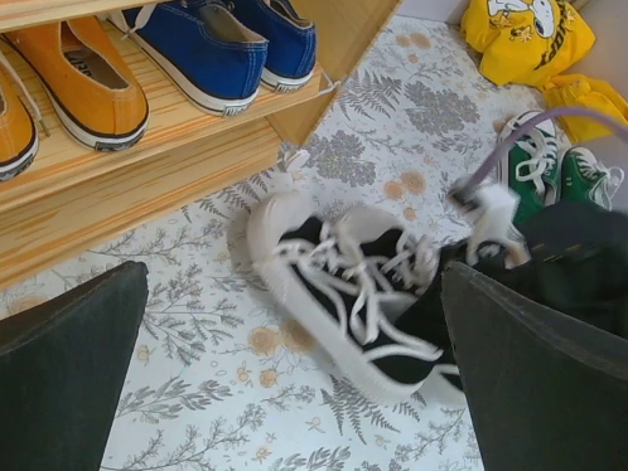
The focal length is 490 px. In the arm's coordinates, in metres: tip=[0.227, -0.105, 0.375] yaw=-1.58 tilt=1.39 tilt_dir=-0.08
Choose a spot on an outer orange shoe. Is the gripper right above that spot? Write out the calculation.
Outer orange shoe: pixel (95, 91)
Going straight down, the gripper lands at: (155, 409)
Gap right in the picture ≈ -0.089 m
Gap up in the picture ≈ 0.175 m
Picture right, in the arm's axes = (cos(yaw), sin(yaw)) = (cos(-1.58), sin(-1.58)) = (-0.009, -1.000)
Picture up, in the arm's axes = (-sin(yaw), cos(yaw)) = (1.000, -0.009)
Move = gap right * picture right + gap up * picture up = -0.089 * (-0.009, -1.000) + 0.175 * (1.000, -0.009) = (0.176, 0.087) m
Target = tip + move = (0.227, -0.105) + (0.176, 0.087) = (0.403, -0.018) m
Distance to move = sqrt(0.176^2 + 0.087^2) = 0.196 m
Lined up (within 0.02 m)? 0.196 >= 0.02, so no
